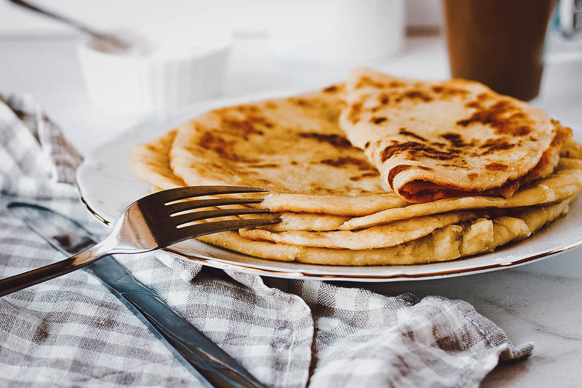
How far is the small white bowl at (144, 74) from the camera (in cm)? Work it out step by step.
Edge pixels: (84, 81), (227, 63)
True size ≈ 9.3 cm
Apparent size = √((227 - 84)² + (81 - 63)²) = 144 px
Focal length ≈ 1230 px
Distance = focal length · true size / apparent size = 1230 · 9.3 / 144 = 79.4 cm
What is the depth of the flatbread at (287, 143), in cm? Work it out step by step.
Edge pixels: (170, 155), (405, 204)
True size ≈ 12.0 cm
Apparent size = √((405 - 170)² + (204 - 155)²) = 240 px
Distance = focal length · true size / apparent size = 1230 · 12.0 / 240 = 61.5 cm
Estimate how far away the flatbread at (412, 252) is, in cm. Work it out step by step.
Edge pixels: (200, 240), (569, 205)
True size ≈ 16.1 cm
Apparent size = √((569 - 200)² + (240 - 205)²) = 371 px
Distance = focal length · true size / apparent size = 1230 · 16.1 / 371 = 53.4 cm
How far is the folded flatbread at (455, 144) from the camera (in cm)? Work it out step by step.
Edge pixels: (339, 118), (563, 144)
True size ≈ 11.0 cm
Apparent size = √((563 - 339)² + (144 - 118)²) = 226 px
Distance = focal length · true size / apparent size = 1230 · 11.0 / 226 = 59.9 cm
